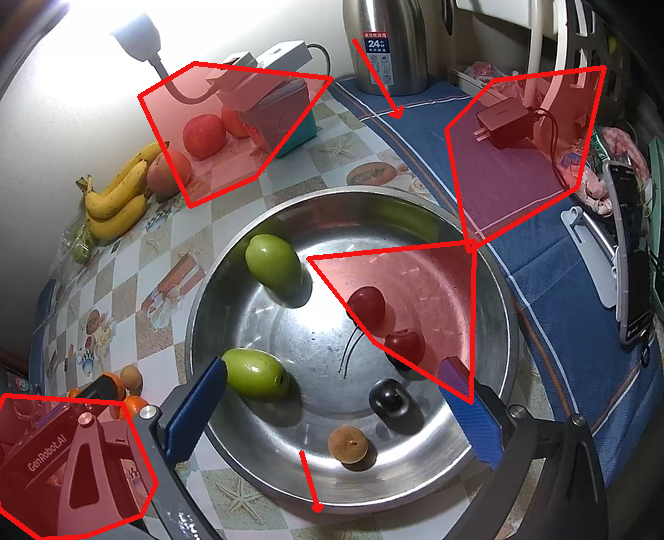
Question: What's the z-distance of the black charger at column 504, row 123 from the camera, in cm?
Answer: About 19.7 cm

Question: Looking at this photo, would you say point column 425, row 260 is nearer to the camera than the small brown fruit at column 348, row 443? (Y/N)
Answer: N

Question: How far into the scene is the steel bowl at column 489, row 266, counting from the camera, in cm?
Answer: About 14.6 cm

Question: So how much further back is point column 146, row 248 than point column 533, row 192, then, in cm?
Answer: About 8.5 cm

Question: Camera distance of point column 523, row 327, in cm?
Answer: About 15.3 cm

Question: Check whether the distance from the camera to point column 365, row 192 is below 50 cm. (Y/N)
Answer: Y

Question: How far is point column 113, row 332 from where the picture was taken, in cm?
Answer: About 24.1 cm

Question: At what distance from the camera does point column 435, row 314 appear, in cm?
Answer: About 17.5 cm

